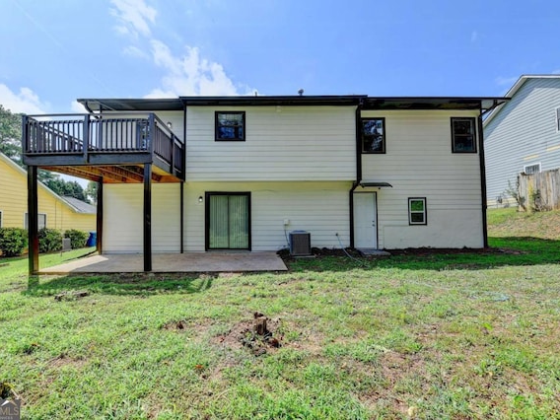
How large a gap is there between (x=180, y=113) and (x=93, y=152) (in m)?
3.50

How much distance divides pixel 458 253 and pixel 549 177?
26.5 ft

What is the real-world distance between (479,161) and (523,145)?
382 inches

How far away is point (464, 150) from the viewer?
29.7 ft

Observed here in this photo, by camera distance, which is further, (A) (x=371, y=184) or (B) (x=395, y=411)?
(A) (x=371, y=184)

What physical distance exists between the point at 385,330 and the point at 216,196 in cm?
709

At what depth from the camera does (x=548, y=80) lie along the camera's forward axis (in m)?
13.8

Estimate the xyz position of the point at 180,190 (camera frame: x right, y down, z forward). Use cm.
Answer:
(-342, -66, 866)

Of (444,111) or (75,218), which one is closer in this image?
(444,111)

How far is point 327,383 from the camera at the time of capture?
2065mm

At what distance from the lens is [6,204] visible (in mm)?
11802

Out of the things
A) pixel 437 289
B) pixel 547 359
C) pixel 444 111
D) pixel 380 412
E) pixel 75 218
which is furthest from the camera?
pixel 75 218

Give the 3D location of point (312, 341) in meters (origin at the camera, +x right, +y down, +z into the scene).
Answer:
(0.34, 1.41, 2.74)

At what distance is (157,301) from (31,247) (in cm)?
424

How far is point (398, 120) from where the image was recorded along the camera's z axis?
892cm

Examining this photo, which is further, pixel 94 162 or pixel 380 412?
pixel 94 162

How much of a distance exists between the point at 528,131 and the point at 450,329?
59.0 ft

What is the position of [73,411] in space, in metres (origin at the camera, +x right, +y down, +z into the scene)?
(-1.46, 1.42, 1.75)

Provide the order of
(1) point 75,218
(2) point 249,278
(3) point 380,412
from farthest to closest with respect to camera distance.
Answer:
(1) point 75,218 > (2) point 249,278 > (3) point 380,412

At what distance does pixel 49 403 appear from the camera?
5.94ft

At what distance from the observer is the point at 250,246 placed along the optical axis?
8.79m

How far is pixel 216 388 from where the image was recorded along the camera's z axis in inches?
78.2

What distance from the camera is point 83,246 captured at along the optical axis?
15.3 meters
